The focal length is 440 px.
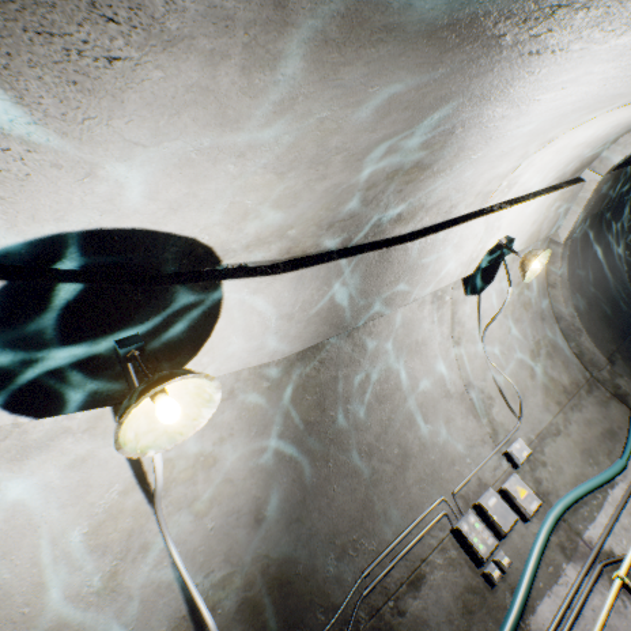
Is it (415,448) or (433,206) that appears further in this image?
(415,448)

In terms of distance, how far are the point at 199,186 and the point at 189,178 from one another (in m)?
0.07

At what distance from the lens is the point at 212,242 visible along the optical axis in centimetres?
229

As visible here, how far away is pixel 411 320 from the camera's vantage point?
4.57m

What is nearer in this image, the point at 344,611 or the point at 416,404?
the point at 344,611

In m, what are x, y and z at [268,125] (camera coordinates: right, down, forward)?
(-0.17, -0.69, 1.54)

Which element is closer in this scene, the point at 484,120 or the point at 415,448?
the point at 484,120

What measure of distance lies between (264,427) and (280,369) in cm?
49

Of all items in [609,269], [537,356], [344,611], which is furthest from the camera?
[609,269]

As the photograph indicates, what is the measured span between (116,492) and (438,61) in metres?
2.89

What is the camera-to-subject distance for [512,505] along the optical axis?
474 cm

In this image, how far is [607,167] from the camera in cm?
527

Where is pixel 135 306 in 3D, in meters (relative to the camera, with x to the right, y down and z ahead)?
(-0.86, -0.05, 2.20)

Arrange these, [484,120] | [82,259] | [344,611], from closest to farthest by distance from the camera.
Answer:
[82,259] < [484,120] < [344,611]

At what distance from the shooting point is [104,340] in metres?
2.21

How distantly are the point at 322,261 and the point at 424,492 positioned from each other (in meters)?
2.92

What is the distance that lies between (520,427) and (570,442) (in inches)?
29.8

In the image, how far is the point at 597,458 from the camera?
5449mm

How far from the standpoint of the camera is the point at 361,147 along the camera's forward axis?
1.98 meters

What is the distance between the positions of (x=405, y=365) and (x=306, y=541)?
1910mm

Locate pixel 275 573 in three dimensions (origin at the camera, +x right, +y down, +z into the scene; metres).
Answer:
(-0.29, 1.96, 3.57)

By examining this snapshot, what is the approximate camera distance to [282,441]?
12.4 feet

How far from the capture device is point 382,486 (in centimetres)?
436
